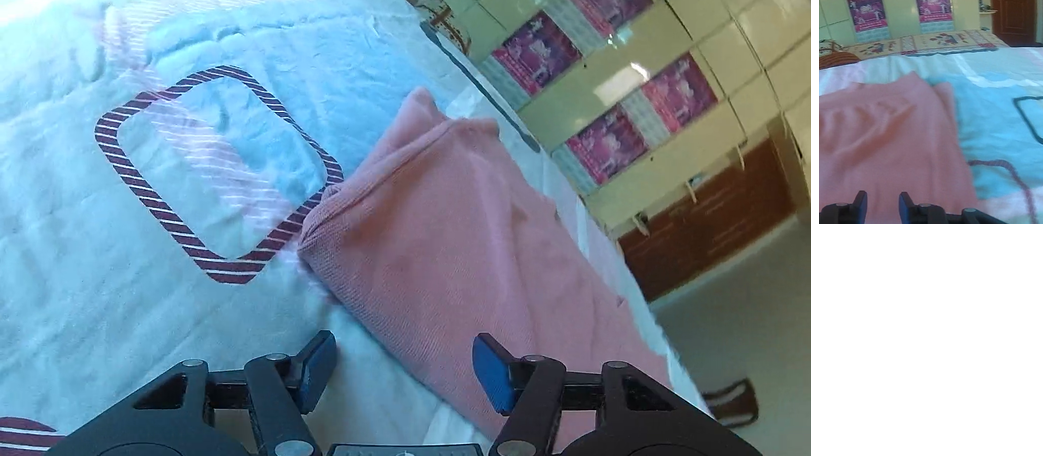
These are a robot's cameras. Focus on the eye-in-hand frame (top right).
<question>Is the pink garment at pixel x=832, y=147 set back farther from the camera than pixel x=932, y=194?</question>
<answer>yes</answer>
<question>Is pixel x=932, y=44 set back farther from the camera than pixel x=1014, y=42?</question>
<answer>no</answer>
<question>Is pixel x=897, y=125 set back farther from the camera than pixel x=851, y=101?</question>
<answer>no</answer>
<question>Is pixel x=860, y=64 set back farther from the camera than pixel x=946, y=189?</question>
<answer>yes</answer>
<question>how far between the pink garment at pixel x=832, y=147 and pixel x=932, y=194</question>
<answer>0.152 m</answer>
<question>How far do you reckon pixel x=932, y=44 is from pixel x=860, y=64?</question>
<answer>1.140 m</answer>
